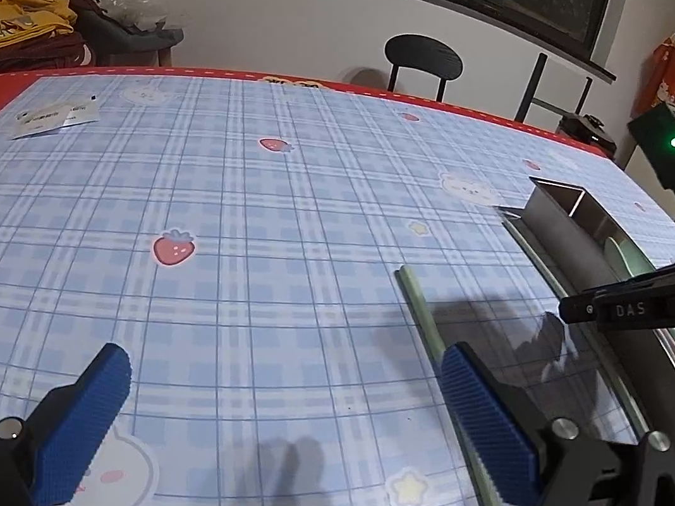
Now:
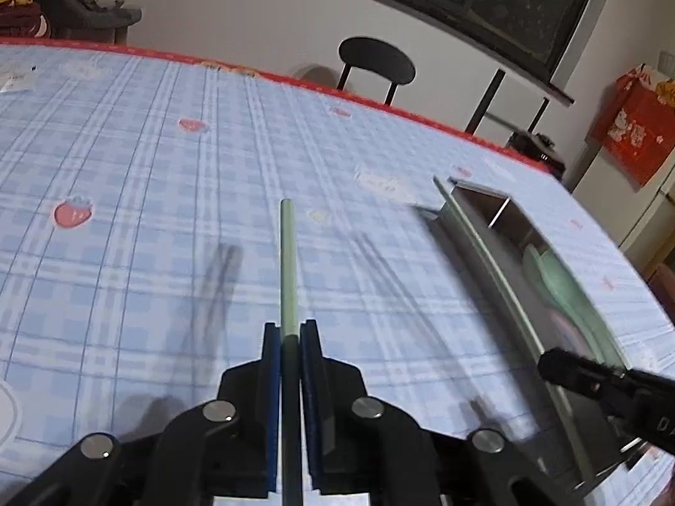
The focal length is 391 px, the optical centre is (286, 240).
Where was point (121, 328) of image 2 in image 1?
[252, 366]
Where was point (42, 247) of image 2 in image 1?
[148, 288]
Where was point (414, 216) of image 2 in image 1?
[501, 218]
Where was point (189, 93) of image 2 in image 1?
[261, 111]
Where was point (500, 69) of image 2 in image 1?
[542, 53]
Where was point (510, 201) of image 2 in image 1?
[585, 193]
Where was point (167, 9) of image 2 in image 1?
[207, 26]
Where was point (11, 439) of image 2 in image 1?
[149, 497]
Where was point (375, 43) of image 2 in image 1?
[419, 40]
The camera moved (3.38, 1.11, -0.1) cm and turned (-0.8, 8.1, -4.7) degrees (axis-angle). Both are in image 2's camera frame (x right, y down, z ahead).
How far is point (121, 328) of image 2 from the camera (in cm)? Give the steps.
Match in image 1: (252, 366)
Lens distortion: too large to triangulate
Depth by eye ~ 17.0 cm
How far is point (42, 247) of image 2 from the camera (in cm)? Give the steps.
Match in image 1: (148, 288)
Lens distortion: too large to triangulate
Depth by eye ~ 18.5 cm
